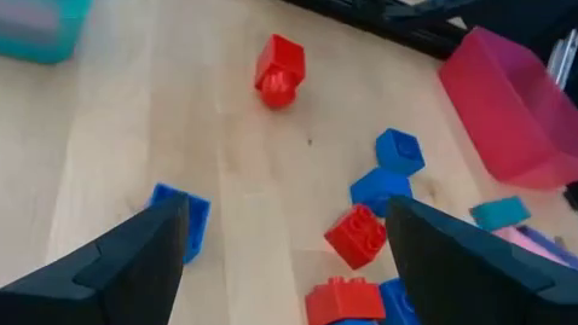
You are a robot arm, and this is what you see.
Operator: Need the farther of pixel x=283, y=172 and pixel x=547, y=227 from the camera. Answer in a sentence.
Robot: Between pixel x=283, y=172 and pixel x=547, y=227, the object deeper in the scene is pixel x=547, y=227.
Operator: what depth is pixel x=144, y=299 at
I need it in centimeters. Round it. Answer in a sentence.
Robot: Looking through the camera, pixel x=144, y=299 is about 7 cm away.
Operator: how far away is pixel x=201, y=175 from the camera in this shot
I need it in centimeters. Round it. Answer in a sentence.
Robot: The depth of pixel x=201, y=175 is 25 cm.
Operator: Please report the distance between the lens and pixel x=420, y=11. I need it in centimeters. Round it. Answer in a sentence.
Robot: The camera sees pixel x=420, y=11 at a depth of 47 cm.
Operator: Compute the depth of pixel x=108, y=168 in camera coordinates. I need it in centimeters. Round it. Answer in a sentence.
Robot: The camera depth at pixel x=108, y=168 is 22 cm.
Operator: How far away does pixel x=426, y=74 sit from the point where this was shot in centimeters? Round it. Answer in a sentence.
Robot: Relative to the camera, pixel x=426, y=74 sits at a depth of 50 cm.
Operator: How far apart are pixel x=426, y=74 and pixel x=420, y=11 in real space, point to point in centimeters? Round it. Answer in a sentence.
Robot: Measured point to point, pixel x=426, y=74 and pixel x=420, y=11 are 8 cm apart.
